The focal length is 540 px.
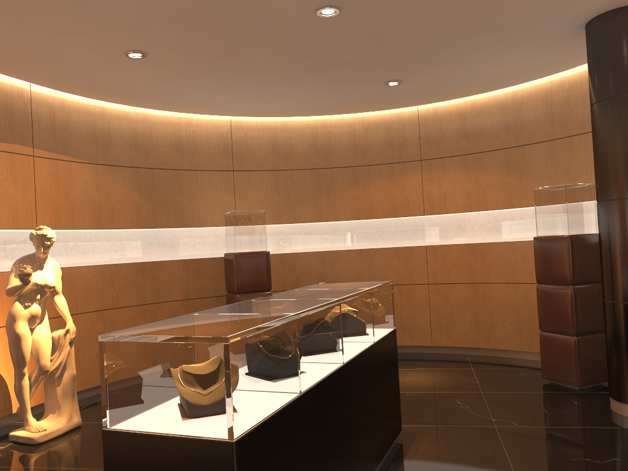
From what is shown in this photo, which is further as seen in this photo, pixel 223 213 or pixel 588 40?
pixel 223 213

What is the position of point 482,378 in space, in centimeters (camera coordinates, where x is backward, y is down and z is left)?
(-589, 154, -182)

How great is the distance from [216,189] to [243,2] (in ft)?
11.7

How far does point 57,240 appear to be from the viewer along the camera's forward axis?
5743 millimetres

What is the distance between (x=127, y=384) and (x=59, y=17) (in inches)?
122

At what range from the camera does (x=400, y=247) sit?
7.41 meters

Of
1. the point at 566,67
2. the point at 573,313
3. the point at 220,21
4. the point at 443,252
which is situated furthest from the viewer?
the point at 443,252

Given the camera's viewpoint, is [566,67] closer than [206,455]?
No

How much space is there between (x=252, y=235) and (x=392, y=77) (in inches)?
95.6

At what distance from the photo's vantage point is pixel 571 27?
4744 millimetres

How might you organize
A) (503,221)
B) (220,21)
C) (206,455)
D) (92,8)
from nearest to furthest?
(206,455), (92,8), (220,21), (503,221)

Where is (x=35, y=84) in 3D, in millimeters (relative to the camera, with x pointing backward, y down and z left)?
(-5597, -1549, 2868)

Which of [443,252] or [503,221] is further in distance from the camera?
[443,252]

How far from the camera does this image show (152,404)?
2.08 meters

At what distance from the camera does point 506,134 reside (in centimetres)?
670

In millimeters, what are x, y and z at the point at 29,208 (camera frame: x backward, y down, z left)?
(-5450, -273, 2849)

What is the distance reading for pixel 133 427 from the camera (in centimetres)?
211

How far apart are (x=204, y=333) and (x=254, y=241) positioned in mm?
4507

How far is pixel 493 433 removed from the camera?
4.21 meters

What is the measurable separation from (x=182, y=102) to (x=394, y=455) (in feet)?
15.0

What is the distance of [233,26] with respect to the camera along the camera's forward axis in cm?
434

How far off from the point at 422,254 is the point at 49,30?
5.03 metres

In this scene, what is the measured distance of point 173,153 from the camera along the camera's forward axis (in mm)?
6929
